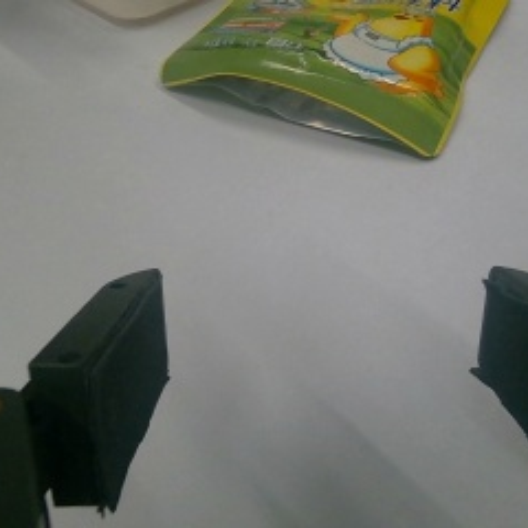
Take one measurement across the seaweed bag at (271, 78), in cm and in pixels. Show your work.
True span ≈ 15.3 cm
Opposite edges: (161, 78), (465, 78)
Span in pixels = 465 - 161 = 304 px
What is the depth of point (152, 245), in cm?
18.0
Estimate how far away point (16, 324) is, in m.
0.16
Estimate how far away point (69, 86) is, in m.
0.25
